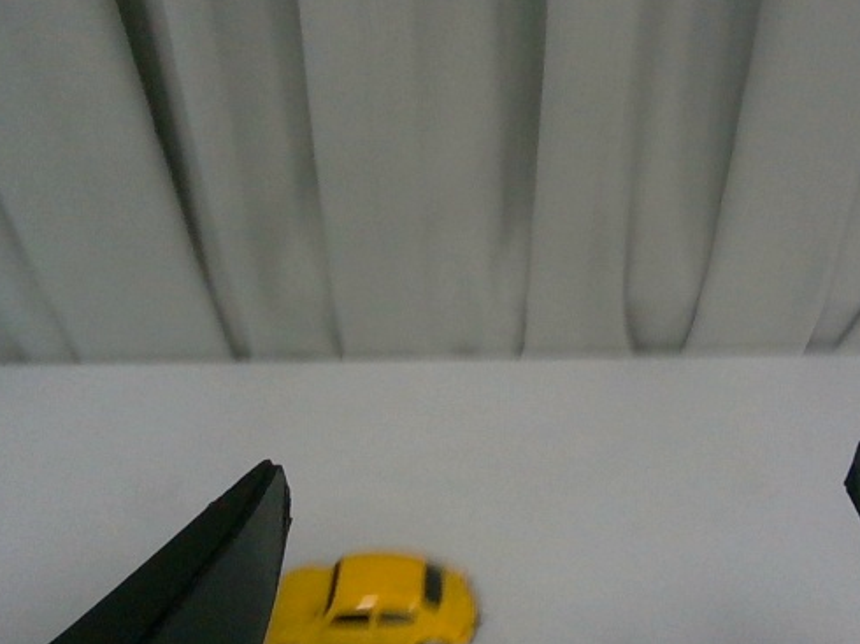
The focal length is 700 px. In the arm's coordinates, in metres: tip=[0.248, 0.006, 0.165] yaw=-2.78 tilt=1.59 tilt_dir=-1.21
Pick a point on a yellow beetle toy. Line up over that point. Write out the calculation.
Yellow beetle toy: at (374, 611)
Where the gripper would land: below the picture
Offset right in the picture ≈ -0.066 m
Offset up in the picture ≈ 0.147 m
Picture right, in the arm's axes = (cos(yaw), sin(yaw)) = (cos(-2.78), sin(-2.78)) = (-0.935, -0.354)
Picture up, in the arm's axes = (-sin(yaw), cos(yaw)) = (0.354, -0.935)
Move = offset right × picture right + offset up × picture up = -0.066 × (-0.935, -0.354) + 0.147 × (0.354, -0.935) = (0.114, -0.114) m
Goal = tip + move = (0.248, 0.006) + (0.114, -0.114) = (0.362, -0.108) m
Length of the move = √(0.114² + (-0.114)²) = 0.161 m
Already lined up (within 0.02 m)? 0.161 ≥ 0.02, so no
